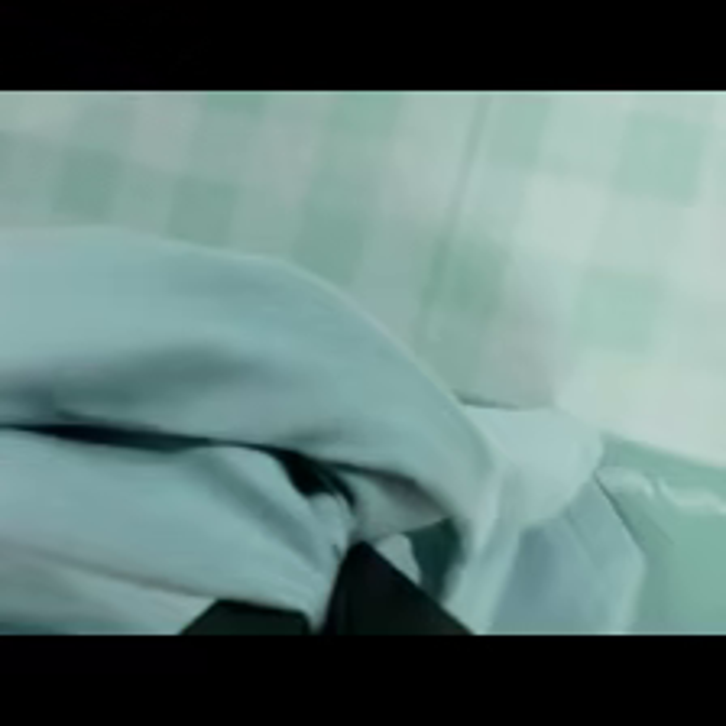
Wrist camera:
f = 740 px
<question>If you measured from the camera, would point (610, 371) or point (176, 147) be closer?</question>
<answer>point (610, 371)</answer>
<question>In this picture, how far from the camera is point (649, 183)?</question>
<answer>38.7cm</answer>
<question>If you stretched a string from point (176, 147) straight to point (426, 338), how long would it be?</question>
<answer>19.5cm</answer>
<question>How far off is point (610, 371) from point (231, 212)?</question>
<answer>23.2cm</answer>
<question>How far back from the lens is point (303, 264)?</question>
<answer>42.9cm</answer>
